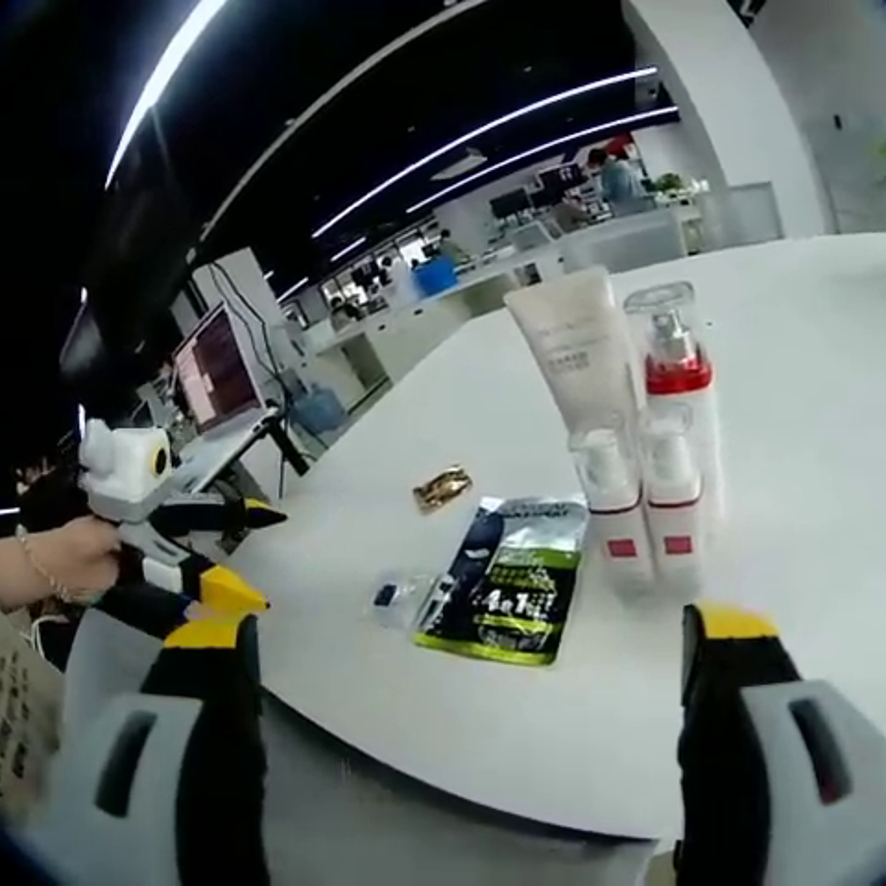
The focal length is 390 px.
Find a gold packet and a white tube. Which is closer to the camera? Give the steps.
Gold packet: at (454, 478), depth ≈ 43.8 cm
White tube: at (569, 318), depth ≈ 19.3 cm
Depths: 19.3 < 43.8
Answer: white tube
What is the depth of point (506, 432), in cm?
47.8
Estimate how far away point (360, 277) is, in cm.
494.1
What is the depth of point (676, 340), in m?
0.167
